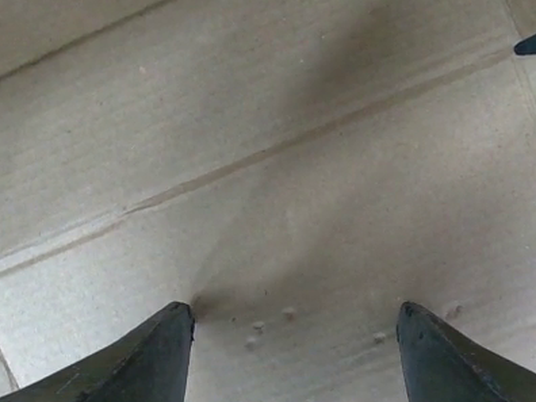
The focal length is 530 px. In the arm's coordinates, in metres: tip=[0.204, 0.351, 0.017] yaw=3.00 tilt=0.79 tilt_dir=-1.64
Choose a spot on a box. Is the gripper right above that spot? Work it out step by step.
Box: pixel (280, 125)
Where the gripper would land: (298, 316)
Offset right in the picture ≈ -0.004 m
Offset up in the picture ≈ 0.055 m
Picture right, in the arm's axes = (cos(yaw), sin(yaw)) = (cos(3.00), sin(3.00)) = (-0.990, 0.141)
Picture up, in the arm's axes = (-sin(yaw), cos(yaw)) = (-0.141, -0.990)
Move = offset right · picture right + offset up · picture up = -0.004 · (-0.990, 0.141) + 0.055 · (-0.141, -0.990) = (-0.004, -0.055) m
Target = tip + move = (0.204, 0.351) + (-0.004, -0.055) = (0.200, 0.296) m
Distance to move = √((-0.004)² + (-0.055)²) = 0.055 m
Lined up (within 0.02 m)? 0.055 ≥ 0.02, so no
